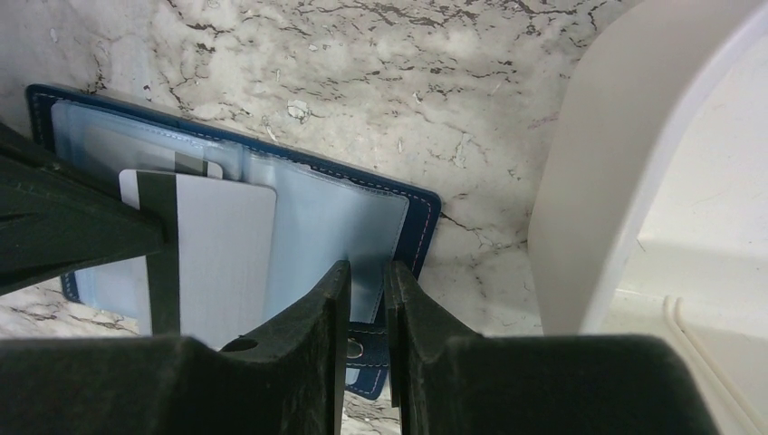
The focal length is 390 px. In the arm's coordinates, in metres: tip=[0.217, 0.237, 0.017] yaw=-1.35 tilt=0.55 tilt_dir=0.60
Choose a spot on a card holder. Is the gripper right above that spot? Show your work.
Card holder: pixel (417, 224)
Spot straight below the gripper: (372, 262)
Gap right in the image: about 0.017 m
Gap up in the image: about 0.018 m
Image right, in the arm's axes = (cos(yaw), sin(yaw)) = (cos(-1.35), sin(-1.35)) = (0.219, -0.976)
Image up, in the arm's axes = (-sin(yaw), cos(yaw)) = (0.976, 0.219)
Move = gap right * image right + gap up * image up = 0.017 * (0.219, -0.976) + 0.018 * (0.976, 0.219) = (0.021, -0.013) m
Target = tip + move = (0.217, 0.237) + (0.021, -0.013) = (0.238, 0.224) m
Length of the move = sqrt(0.021^2 + (-0.013)^2) = 0.025 m
Lined up (within 0.02 m)? 0.025 >= 0.02, so no
